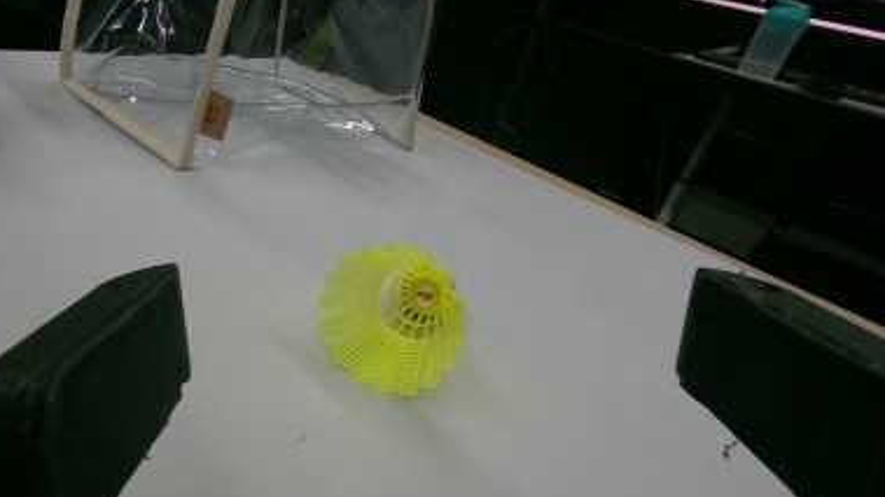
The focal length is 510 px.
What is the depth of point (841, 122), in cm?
87.5
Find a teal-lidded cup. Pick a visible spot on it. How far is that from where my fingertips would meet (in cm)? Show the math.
Where the fingertips would meet: pixel (429, 281), depth ≈ 11.2 cm
Teal-lidded cup: pixel (771, 33), depth ≈ 98.1 cm
Ahead = object depth − fingertip depth = 98.1 − 11.2 = 86.9 cm
Right of the fingertips ≈ 73.7 cm
Down from the fingertips ≈ -43.1 cm
Total distance = √(ahead² + right² + down²) = √(86.9² + 73.7² + (-43.1)²) = 121.8 cm
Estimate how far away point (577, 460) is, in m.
0.210
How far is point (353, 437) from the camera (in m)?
0.196
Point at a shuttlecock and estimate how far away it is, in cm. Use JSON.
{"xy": [398, 320], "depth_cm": 25.0}
